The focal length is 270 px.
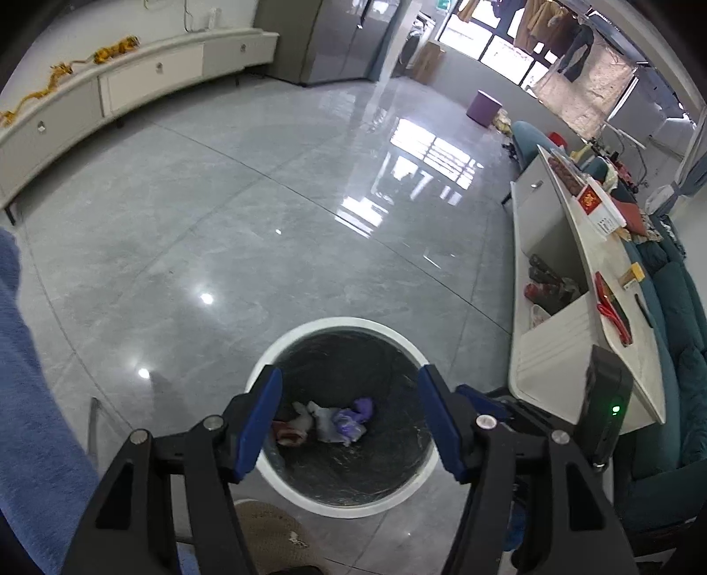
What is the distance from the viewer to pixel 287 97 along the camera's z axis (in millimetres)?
1242

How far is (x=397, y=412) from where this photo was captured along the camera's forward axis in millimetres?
387

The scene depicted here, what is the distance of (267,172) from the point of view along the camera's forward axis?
2.749ft

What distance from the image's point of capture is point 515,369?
0.544 meters

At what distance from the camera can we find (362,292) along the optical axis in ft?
2.293

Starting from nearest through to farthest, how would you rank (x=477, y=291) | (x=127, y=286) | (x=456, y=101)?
(x=127, y=286) → (x=477, y=291) → (x=456, y=101)

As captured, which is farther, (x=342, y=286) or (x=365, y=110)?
(x=365, y=110)

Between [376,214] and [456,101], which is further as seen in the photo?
[456,101]

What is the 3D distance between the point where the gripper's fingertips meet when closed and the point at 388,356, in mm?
244

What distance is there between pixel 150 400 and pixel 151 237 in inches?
17.24

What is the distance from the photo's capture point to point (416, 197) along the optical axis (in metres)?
1.008

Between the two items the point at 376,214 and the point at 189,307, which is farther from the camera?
the point at 376,214

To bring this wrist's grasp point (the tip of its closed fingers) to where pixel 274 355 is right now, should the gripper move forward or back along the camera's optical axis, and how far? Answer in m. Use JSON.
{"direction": "forward", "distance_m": 0.162}

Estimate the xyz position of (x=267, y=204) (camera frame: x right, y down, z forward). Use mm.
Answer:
(-250, -282, 761)

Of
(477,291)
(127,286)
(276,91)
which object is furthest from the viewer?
(276,91)

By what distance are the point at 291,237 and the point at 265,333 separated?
286 millimetres

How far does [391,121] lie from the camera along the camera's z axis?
141.3 cm

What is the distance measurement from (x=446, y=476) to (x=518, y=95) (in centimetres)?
393.3

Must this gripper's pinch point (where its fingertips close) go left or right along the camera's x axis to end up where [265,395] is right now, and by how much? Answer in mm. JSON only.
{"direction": "left", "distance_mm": 34}

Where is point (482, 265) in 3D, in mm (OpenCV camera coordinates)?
(494, -120, 922)

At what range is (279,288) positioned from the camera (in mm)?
636

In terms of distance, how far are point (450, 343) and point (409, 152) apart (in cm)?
101.2

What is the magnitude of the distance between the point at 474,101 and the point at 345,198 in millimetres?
2620

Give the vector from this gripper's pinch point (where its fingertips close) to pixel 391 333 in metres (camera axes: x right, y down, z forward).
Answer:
(0.055, 0.012, 0.222)

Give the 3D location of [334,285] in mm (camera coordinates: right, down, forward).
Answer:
(-39, -30, 685)

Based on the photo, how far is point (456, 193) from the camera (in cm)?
114.2

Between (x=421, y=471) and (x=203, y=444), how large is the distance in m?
0.287
